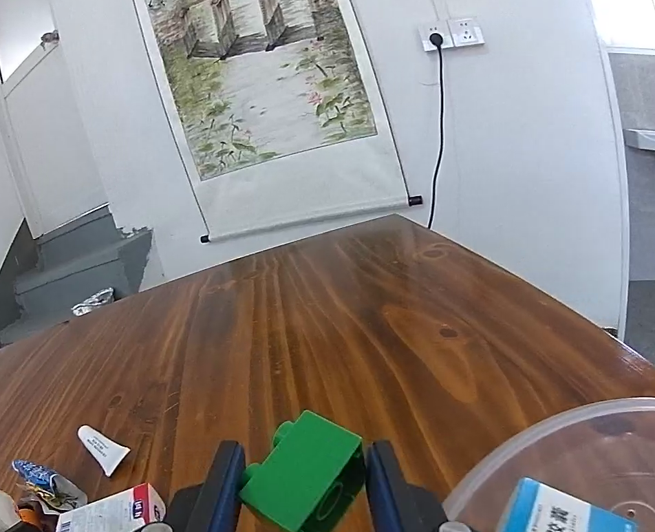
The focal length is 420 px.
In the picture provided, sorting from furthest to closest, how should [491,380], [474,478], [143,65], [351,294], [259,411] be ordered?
[143,65]
[351,294]
[259,411]
[491,380]
[474,478]

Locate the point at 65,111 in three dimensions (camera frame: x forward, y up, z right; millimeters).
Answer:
(1629, 787, -1192)

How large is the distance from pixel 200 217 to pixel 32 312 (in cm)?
113.6

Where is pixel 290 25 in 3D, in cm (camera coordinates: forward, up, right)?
(115.7, 75.2, -9.9)

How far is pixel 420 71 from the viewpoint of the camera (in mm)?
1097

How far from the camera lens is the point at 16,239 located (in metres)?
1.840

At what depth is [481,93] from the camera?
1063 mm

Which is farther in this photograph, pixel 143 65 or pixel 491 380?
pixel 143 65

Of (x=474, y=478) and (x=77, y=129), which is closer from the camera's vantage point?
(x=474, y=478)

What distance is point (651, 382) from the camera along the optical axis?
23.1 centimetres

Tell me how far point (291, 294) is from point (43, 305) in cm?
178.3

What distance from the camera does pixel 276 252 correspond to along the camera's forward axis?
782mm

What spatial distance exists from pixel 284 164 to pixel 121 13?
917 millimetres

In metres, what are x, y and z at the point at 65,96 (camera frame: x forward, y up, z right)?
(1.600, 0.856, -1.183)

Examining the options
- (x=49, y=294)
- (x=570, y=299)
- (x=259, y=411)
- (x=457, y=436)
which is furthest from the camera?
(x=49, y=294)

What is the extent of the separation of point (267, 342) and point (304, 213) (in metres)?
0.971

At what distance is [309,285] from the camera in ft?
1.867

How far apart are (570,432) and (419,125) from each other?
1099 mm

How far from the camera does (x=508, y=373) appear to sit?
0.291 metres

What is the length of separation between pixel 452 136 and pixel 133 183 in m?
1.188

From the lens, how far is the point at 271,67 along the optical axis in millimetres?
1228

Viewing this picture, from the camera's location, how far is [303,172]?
4.346ft
